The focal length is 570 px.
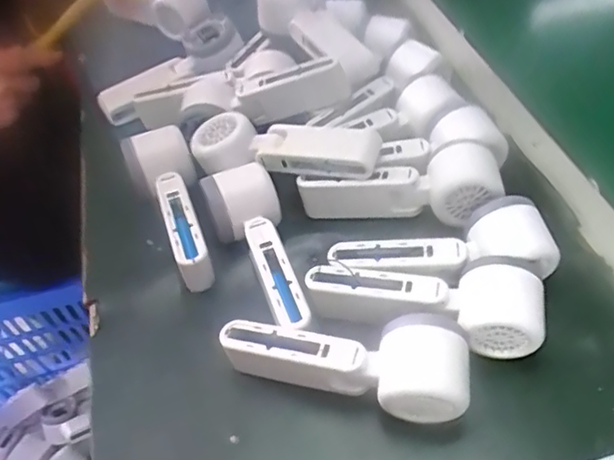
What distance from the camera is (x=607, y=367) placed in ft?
1.272

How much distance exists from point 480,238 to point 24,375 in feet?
2.757

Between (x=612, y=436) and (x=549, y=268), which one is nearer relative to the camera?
(x=612, y=436)

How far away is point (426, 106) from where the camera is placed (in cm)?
50.8

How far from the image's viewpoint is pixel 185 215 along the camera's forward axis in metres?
0.450

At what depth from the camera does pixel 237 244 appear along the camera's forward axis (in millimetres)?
478

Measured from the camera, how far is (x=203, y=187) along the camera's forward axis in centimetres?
46.6

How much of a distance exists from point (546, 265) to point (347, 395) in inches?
6.81

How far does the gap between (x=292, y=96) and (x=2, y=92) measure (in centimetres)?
27.7

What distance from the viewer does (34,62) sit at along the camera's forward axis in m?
0.516

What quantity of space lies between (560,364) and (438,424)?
9.9 centimetres

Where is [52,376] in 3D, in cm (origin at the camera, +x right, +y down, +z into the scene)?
(-42.4, 24.5, 98.3)

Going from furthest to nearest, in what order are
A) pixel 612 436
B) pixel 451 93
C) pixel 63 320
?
pixel 63 320
pixel 451 93
pixel 612 436

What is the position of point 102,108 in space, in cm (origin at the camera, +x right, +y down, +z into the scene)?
(-20.1, -12.0, 57.7)

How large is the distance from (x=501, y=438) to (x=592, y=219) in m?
0.210

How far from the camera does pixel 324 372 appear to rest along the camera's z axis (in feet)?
1.248

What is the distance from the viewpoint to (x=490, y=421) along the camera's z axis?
1.216 ft

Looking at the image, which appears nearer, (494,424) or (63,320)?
(494,424)

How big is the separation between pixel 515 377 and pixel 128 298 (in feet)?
0.990

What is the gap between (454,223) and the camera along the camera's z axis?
461 millimetres

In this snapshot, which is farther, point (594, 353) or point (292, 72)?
point (292, 72)

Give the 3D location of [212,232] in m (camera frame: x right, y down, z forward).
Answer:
(-0.076, 0.002, 0.472)

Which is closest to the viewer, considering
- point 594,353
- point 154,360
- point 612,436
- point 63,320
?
point 612,436
